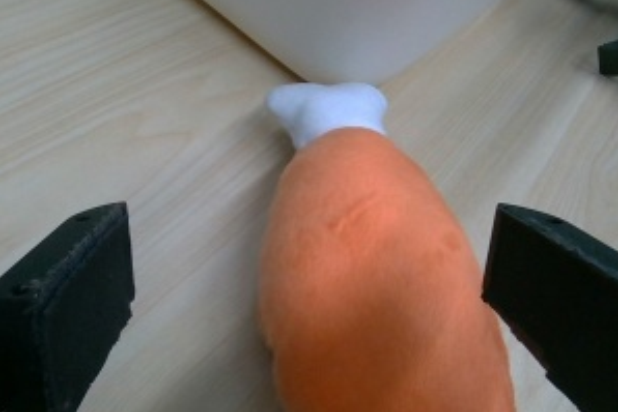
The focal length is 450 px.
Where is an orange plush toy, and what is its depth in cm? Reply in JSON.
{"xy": [380, 326], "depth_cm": 11.5}
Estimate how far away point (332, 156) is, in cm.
15.0
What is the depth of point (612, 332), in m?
0.066
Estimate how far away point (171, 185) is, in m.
0.180
